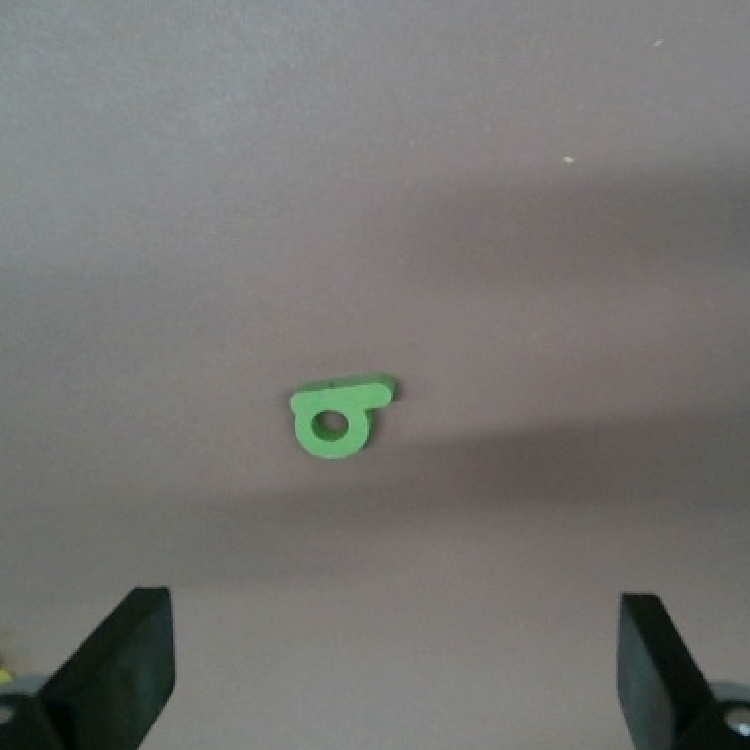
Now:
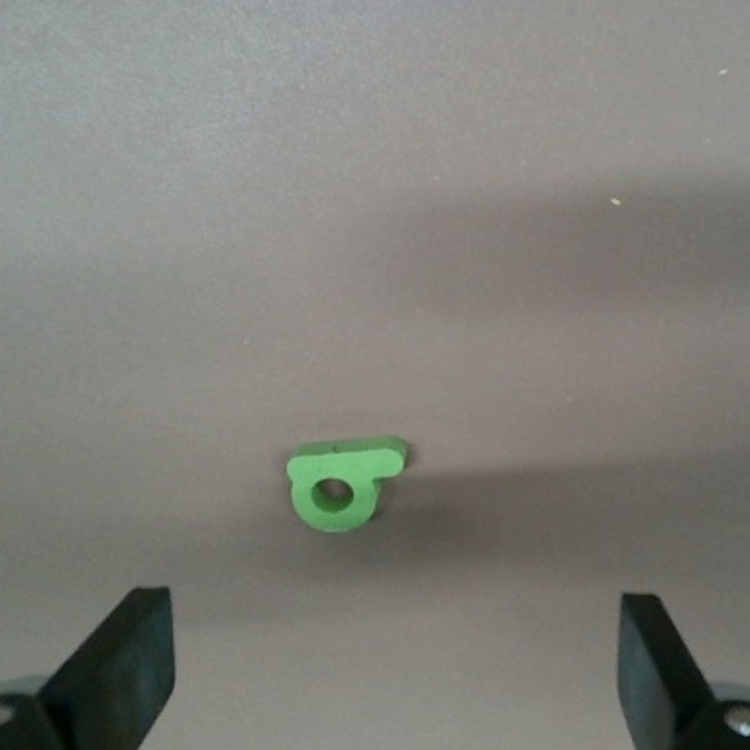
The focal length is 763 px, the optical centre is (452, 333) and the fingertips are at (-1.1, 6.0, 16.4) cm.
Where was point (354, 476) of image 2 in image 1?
[348, 408]
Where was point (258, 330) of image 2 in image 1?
[260, 283]
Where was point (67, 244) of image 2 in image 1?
[90, 211]
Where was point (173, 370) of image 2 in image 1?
[186, 320]
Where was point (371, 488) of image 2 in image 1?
[364, 418]
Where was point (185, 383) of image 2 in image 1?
[196, 332]
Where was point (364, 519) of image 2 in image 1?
[359, 446]
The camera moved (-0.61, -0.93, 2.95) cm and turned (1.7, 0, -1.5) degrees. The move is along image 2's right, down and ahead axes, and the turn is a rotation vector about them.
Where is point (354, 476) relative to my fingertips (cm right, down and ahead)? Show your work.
Match in image 1: (348, 408)
Lens distortion: small
Corrected for the turn = (348, 408) rotated by (-1.7, 0, 1.5) degrees = (345, 428)
Parallax in y = 428 - 476 = -48 px
Pixels from centre = 428 - 333 = 95 px
Depth = (focal length × move down - pixels from centre × move ahead) / parallax = (763 × (-0.93) - 95 × 2.95) / (-48) = (-709.59 - 280.25) / (-48) = -989.84 / (-48) = 20.6 cm
Right of the camera = (x - centre x) × depth / focal length = (354 - 452) × 20.6 / 763 = -2.6 cm
Down from the camera = (y - centre y) × depth / focal length = (476 - 333) × 20.6 / 763 = 3.9 cm
Offset = (right, down, depth) - fingertips = (-2.6, 3.9, 20.6) - (-1.1, 6.0, 16.4) = (-1.5, -2.1, 4.2) cm
Between the fingers? no
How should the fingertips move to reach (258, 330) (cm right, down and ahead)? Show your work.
Match in image 1: (260, 283)
Lens distortion: small
Corrected for the turn = (260, 283) rotated by (-1.7, 0, 1.5) degrees = (261, 301)
Parallax in y = 301 - 330 = -29 px
Pixels from centre = 301 - 333 = -32 px
Depth = (focal length × move down - pixels from centre × move ahead) / parallax = (763 × (-0.93) - (-32) × 2.95) / (-29) = (-709.59 - (-94.4)) / (-29) = -615.19 / (-29) = 21.2 cm
Right of the camera = (x - centre x) × depth / focal length = (258 - 452) × 21.2 / 763 = -5.4 cm
Down from the camera = (y - centre y) × depth / focal length = (330 - 333) × 21.2 / 763 = -0.1 cm
Offset = (right, down, depth) - fingertips = (-5.4, -0.1, 21.2) - (-1.1, 6.0, 16.4) = (-4.3, -6.1, 4.8) cm
Between the fingers? no
